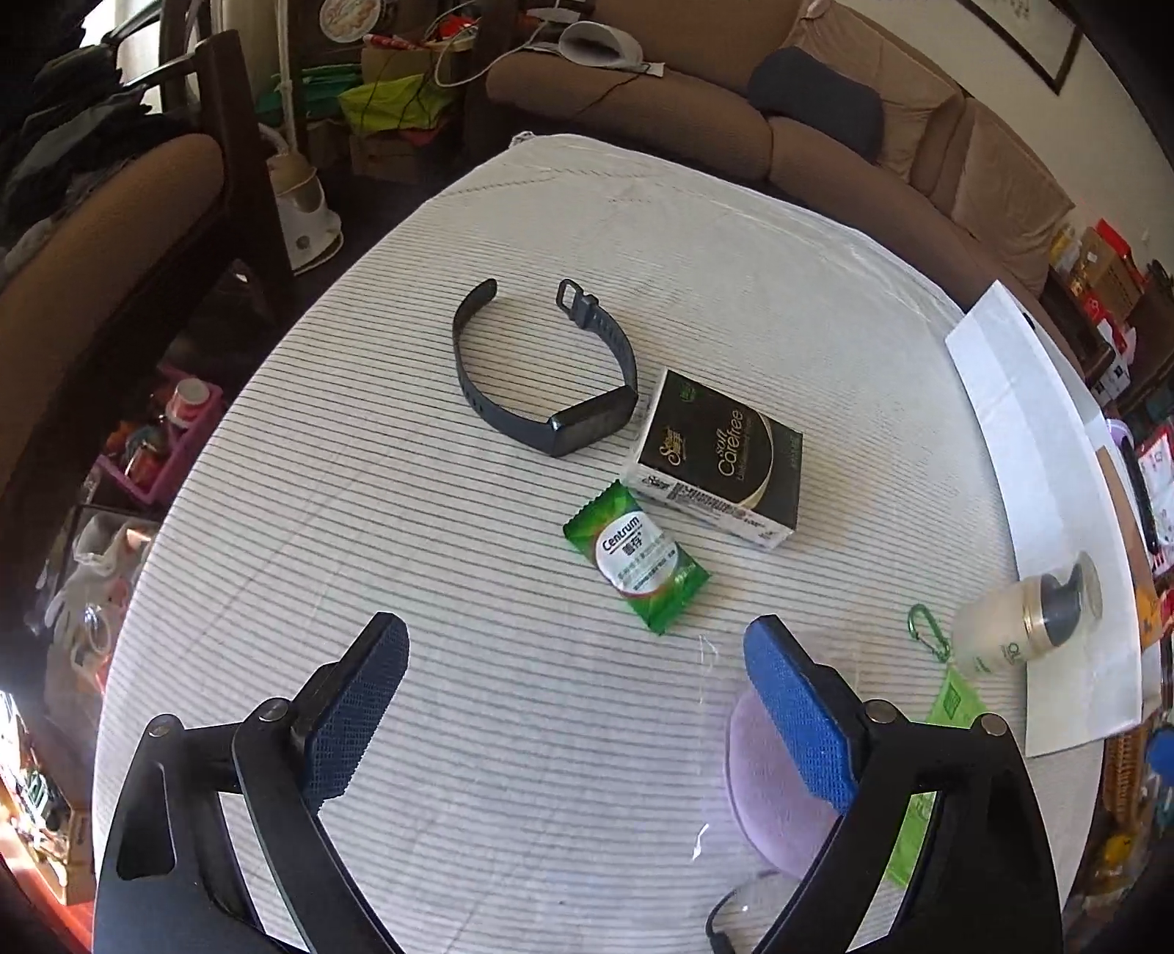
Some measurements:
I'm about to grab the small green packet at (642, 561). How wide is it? roughly 28 mm
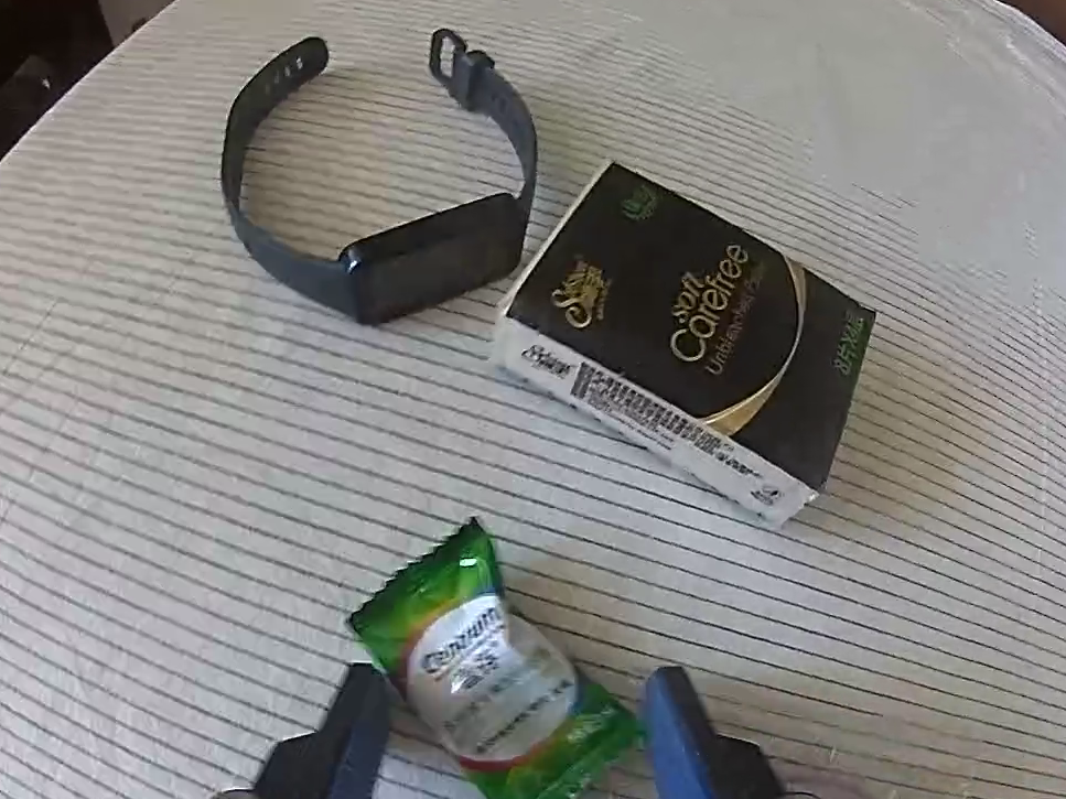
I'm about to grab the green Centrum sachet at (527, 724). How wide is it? roughly 25 mm
